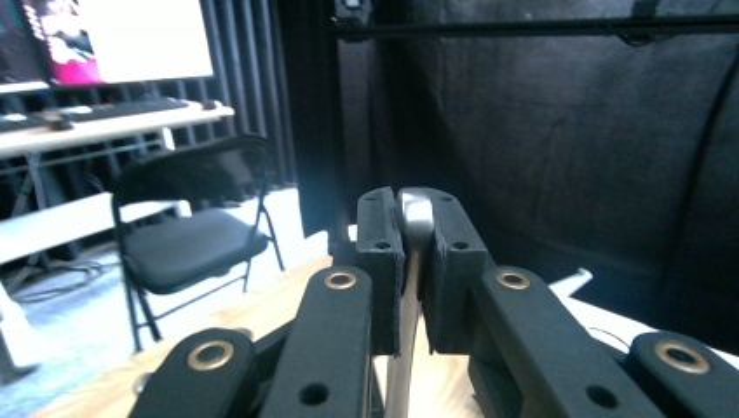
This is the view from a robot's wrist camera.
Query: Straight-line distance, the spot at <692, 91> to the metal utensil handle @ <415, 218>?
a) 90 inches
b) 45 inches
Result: b
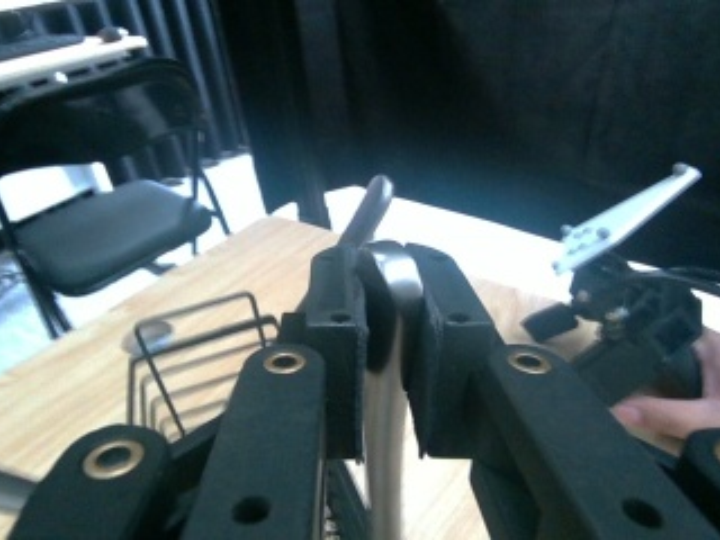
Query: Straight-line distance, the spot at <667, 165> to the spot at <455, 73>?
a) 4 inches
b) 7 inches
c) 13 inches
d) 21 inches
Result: d
